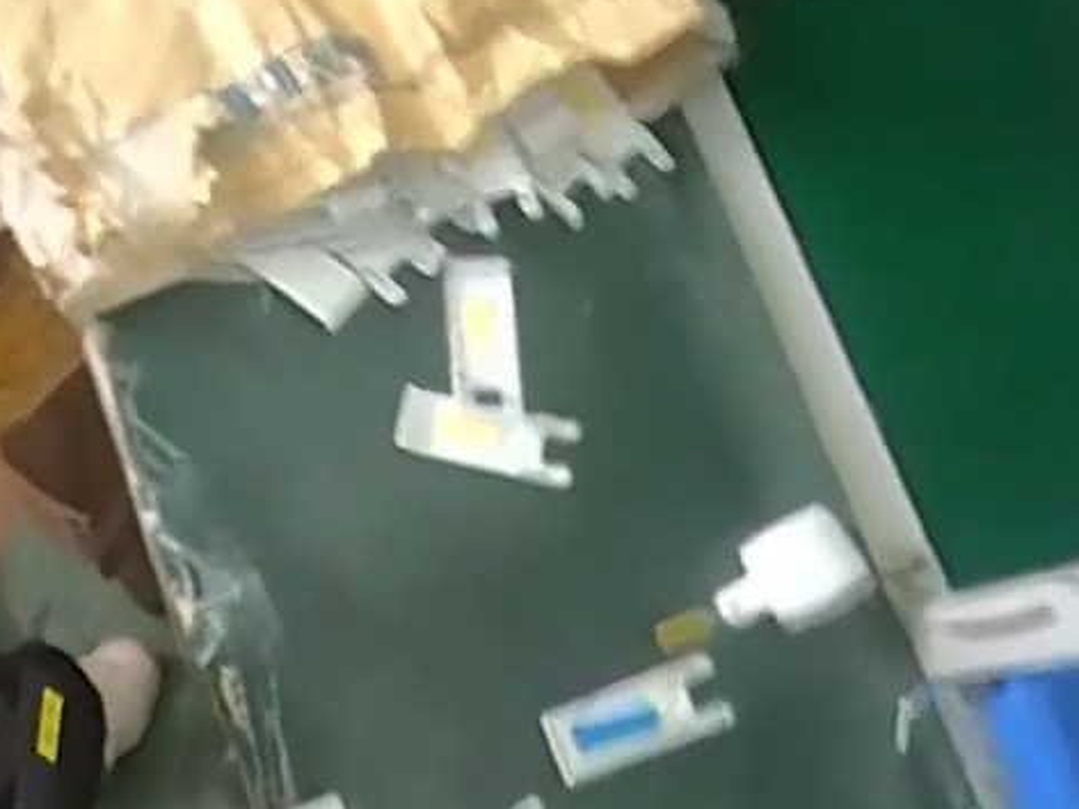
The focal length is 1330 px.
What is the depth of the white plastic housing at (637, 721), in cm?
76.5
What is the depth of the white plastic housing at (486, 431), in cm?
81.1
